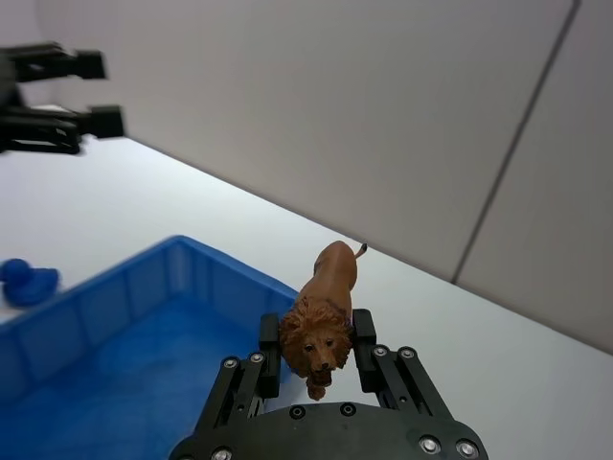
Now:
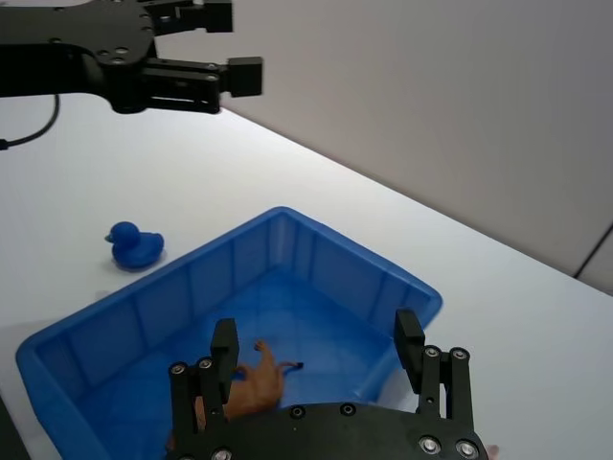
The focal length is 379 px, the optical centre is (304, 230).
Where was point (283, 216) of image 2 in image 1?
[179, 244]
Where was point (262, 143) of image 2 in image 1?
[173, 175]
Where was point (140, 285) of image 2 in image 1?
[21, 319]
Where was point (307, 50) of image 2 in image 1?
[211, 88]
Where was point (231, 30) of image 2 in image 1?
[105, 77]
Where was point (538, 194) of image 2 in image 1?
[416, 212]
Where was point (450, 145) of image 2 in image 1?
[342, 172]
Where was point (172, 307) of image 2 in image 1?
[63, 339]
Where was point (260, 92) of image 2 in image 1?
[123, 136]
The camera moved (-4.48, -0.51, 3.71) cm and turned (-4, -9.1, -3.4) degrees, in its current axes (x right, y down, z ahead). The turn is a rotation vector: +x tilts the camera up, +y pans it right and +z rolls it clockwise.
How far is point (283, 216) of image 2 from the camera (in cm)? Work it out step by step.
Match in image 1: (179, 244)
Lens distortion: small
Corrected for the turn = (179, 244) rotated by (4, 9.1, 3.4) degrees = (243, 212)
Parallax in x = 243 − 283 = -40 px
Pixels from centre = 243 − 304 = -61 px
Depth = (focal length × move right − pixels from centre × move ahead) / parallax = (379 × (-4.48) − (-61) × 3.71) / (-40) = (-1697.92 − (-226.31)) / (-40) = -1471.61 / (-40) = 36.8 cm
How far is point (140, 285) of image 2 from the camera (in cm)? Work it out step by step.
Match in image 1: (21, 319)
Lens distortion: small
Corrected for the turn = (21, 319) rotated by (4, 9.1, 3.4) degrees = (105, 271)
Parallax in x = 105 − 140 = -35 px
Pixels from centre = 105 − 304 = -199 px
Depth = (focal length × move right − pixels from centre × move ahead) / parallax = (379 × (-4.48) − (-199) × 3.71) / (-35) = (-1697.92 − (-738.29)) / (-35) = -959.63 / (-35) = 27.4 cm
